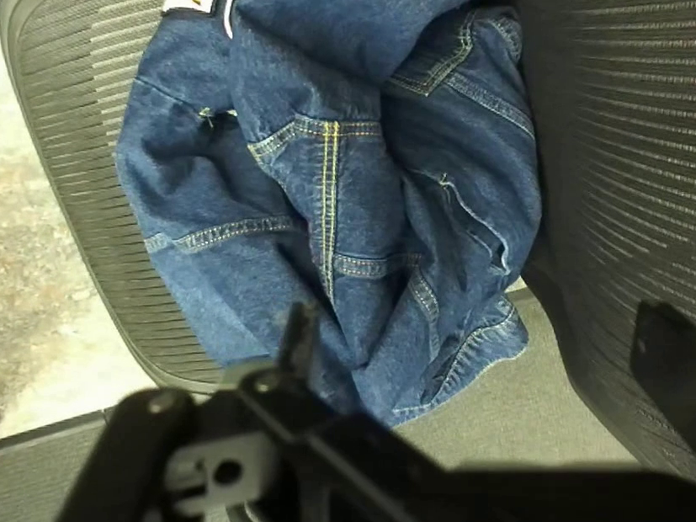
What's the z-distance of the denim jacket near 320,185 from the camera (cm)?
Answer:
42.3 centimetres
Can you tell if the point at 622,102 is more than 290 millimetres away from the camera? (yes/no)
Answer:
yes
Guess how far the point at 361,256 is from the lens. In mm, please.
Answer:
443 millimetres
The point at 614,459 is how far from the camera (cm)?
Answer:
128.6 centimetres
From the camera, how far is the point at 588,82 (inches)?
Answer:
16.0 inches
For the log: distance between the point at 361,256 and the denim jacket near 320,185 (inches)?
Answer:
2.3 inches
